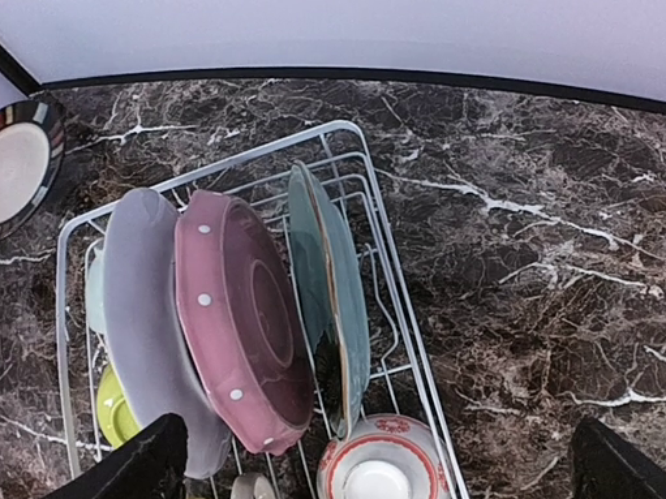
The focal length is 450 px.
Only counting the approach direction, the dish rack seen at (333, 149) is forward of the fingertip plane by 41 centimetres.
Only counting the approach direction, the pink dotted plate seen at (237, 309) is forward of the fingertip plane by 13 centimetres.
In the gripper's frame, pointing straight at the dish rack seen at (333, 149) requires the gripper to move down.
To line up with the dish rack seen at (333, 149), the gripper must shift left.
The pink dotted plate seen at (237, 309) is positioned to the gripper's left.
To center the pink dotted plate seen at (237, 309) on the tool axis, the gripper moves 8 centimetres to the left and 6 centimetres down.
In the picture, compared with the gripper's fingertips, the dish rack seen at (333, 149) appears higher.
